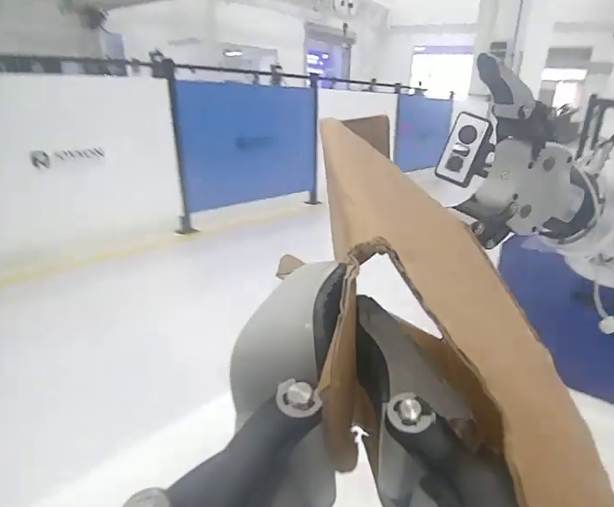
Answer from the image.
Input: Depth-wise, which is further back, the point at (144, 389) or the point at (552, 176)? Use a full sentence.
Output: In terms of distance to the camera, between the point at (144, 389) and the point at (552, 176) the larger belongs to the point at (144, 389).
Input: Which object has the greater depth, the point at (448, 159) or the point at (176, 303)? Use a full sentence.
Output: Given the point at (448, 159) and the point at (176, 303), the farther one from the lens is the point at (176, 303).
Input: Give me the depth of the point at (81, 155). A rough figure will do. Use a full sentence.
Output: The depth of the point at (81, 155) is 2.9 m.
